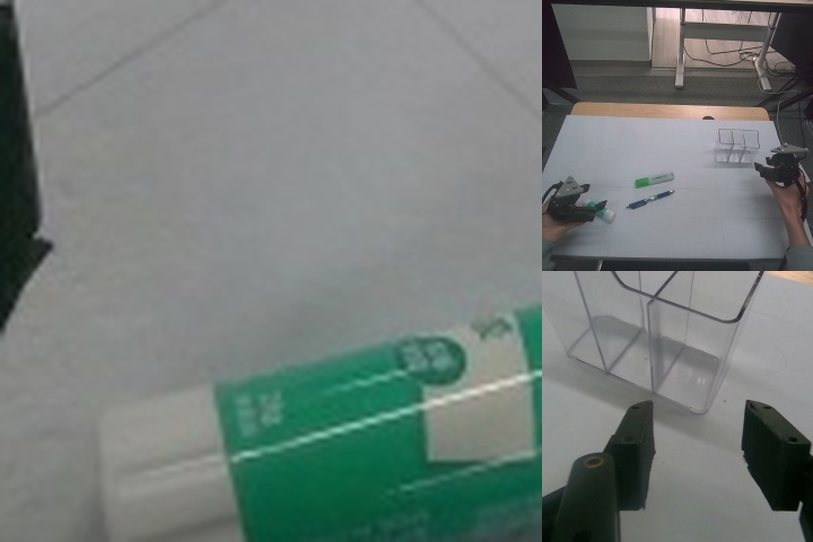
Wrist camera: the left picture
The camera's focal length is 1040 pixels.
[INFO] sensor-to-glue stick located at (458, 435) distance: 11.7 centimeters
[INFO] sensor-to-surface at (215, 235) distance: 15.5 centimeters
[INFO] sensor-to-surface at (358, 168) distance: 15.9 centimeters
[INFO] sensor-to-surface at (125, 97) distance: 16.5 centimeters
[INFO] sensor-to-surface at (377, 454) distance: 11.7 centimeters
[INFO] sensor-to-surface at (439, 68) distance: 16.5 centimeters
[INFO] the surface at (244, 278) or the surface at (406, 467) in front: The surface at (406, 467)
